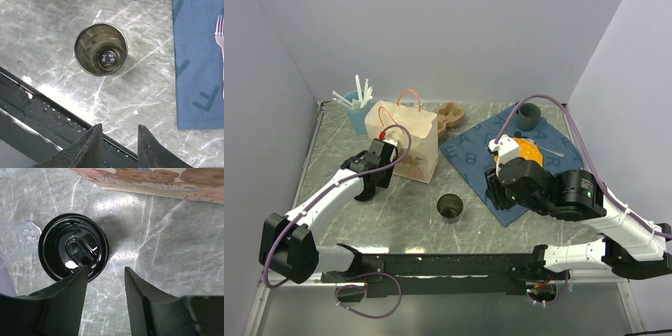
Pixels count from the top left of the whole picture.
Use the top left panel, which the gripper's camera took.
Q: Does the camera see the takeout coffee at (100, 50) at a greater distance than the spot at pixel (78, 163)?
[A] Yes
[B] No
A: A
Q: Measure how far the takeout coffee at (100, 50) and the spot at pixel (220, 56) are from each other.
[A] 14.8 inches
[B] 9.4 inches
A: B
Q: What distance is there between the spot at pixel (78, 163) and the spot at pixel (17, 46)?
[A] 18.5 inches
[B] 8.6 inches
A: A
Q: From the camera, how far is the spot at pixel (208, 1)?
[A] 17.6 inches
[B] 4.1 inches
[C] 8.5 inches
A: A
Q: Depth estimate for the spot at pixel (9, 134), please.
[A] 27.7 inches
[B] 9.1 inches
[C] 13.2 inches
[D] 19.1 inches
A: D
Q: Tell me the distance from the viewpoint to the spot at pixel (17, 46).
[A] 10.7 inches
[B] 19.7 inches
[C] 36.2 inches
A: B
